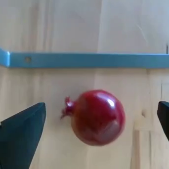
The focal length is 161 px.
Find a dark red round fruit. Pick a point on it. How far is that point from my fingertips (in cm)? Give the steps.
Where the fingertips would meet: at (105, 107), depth ≈ 10.9 cm
Dark red round fruit: at (96, 116), depth ≈ 12.1 cm
Forward = object depth - fingertip depth = 12.1 - 10.9 = 1.2 cm
Right of the fingertips ≈ -0.5 cm
Down from the fingertips ≈ 0.9 cm
Total distance = √(forward² + right² + down²) = √(1.2² + (-0.5)² + 0.9²) = 1.6 cm
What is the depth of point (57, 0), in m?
0.164
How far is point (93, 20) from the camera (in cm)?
16.6
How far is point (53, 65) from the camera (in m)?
0.158
